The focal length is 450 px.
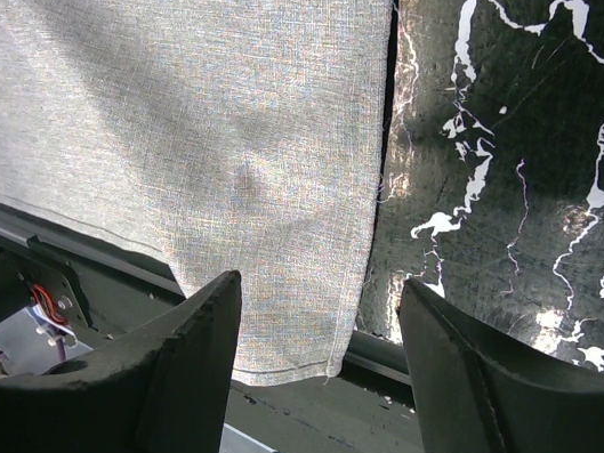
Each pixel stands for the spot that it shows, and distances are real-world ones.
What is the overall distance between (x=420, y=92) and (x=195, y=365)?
0.12 m

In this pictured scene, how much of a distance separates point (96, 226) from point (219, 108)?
186 mm

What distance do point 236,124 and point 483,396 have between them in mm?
169

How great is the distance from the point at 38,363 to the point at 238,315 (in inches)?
24.27

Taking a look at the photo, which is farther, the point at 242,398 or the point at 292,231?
the point at 242,398

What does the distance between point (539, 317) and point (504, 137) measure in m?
0.08

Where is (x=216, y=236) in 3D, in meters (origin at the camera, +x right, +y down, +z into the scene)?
(-0.042, 0.005, 0.221)

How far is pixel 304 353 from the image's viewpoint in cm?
24.3

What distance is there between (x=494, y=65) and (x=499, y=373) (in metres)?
0.11

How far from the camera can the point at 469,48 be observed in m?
0.14

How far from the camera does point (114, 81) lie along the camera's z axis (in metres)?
0.22

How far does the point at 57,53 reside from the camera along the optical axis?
224 millimetres

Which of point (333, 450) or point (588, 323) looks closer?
point (588, 323)

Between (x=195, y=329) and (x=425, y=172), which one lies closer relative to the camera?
(x=195, y=329)

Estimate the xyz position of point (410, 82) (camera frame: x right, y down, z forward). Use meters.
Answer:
(0.040, -0.052, 0.161)

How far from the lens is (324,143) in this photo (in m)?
0.19

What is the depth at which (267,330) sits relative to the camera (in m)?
0.23

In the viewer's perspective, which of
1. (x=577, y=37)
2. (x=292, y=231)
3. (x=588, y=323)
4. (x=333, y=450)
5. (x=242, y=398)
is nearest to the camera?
(x=577, y=37)

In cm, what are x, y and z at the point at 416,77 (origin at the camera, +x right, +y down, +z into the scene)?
(4.1, -5.4, 15.9)

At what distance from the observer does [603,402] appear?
0.04 meters

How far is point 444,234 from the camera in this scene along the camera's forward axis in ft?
0.60

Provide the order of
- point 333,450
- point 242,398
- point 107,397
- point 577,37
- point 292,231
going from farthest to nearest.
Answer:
point 242,398, point 333,450, point 292,231, point 577,37, point 107,397

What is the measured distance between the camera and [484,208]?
0.17 m
